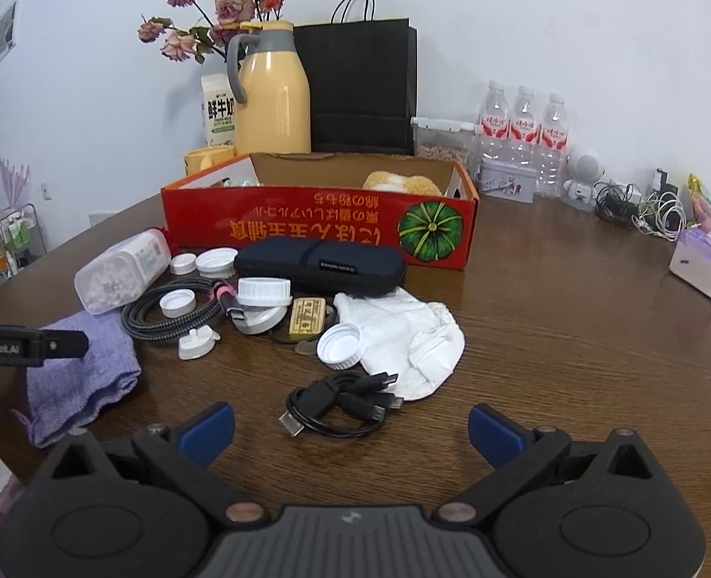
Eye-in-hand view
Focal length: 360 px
distance the spot at pixel (417,228) and the spot at pixel (358,485)
Give it in inches.
about 9.1 inches
What is the distance between the camera and the spot at pixel (263,153)? Give it in inches.
about 21.0 inches
Looking at this photo, what's the depth of the spot at pixel (388,269)? Give it in inches.
about 10.7 inches
